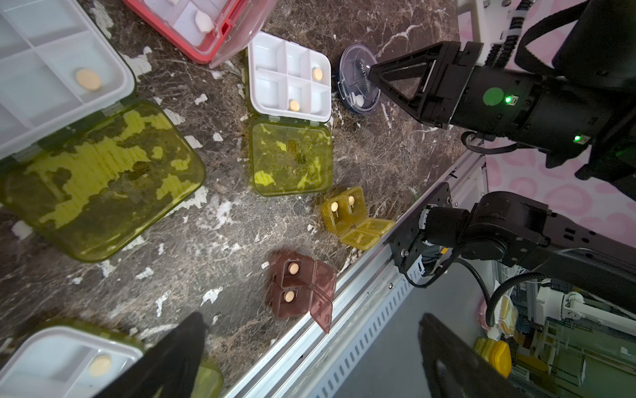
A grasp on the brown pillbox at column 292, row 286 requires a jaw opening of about 7.2cm.
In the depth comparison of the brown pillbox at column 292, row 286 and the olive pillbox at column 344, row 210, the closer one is the brown pillbox.
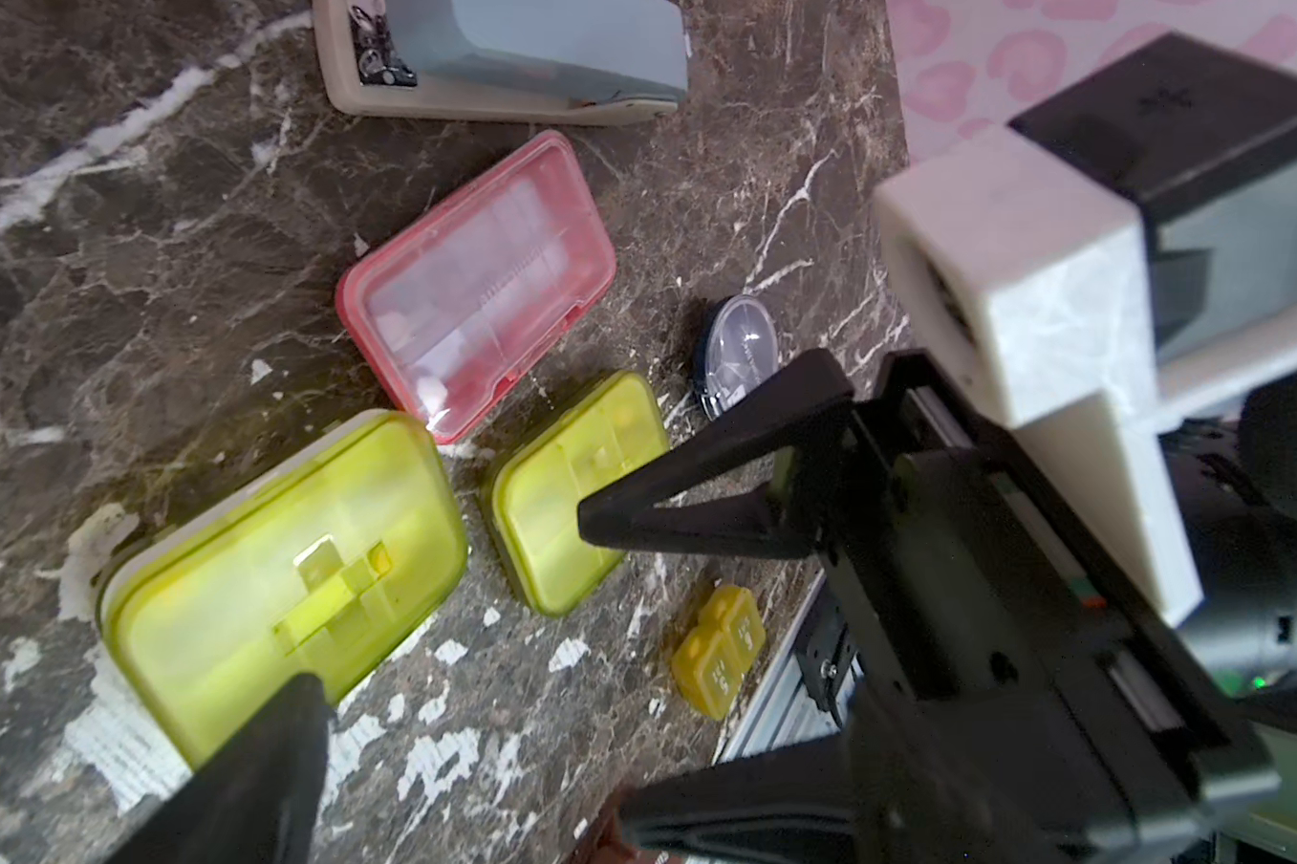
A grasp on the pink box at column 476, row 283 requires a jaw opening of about 6.7cm.
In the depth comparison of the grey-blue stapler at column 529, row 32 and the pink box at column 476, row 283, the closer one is the grey-blue stapler.
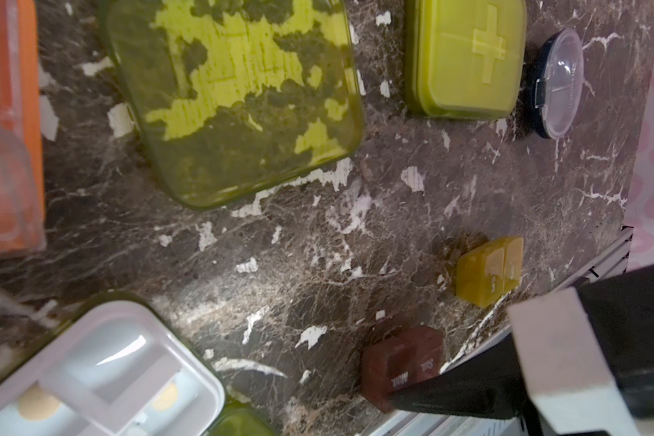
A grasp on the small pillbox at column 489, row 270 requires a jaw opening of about 6.6cm.
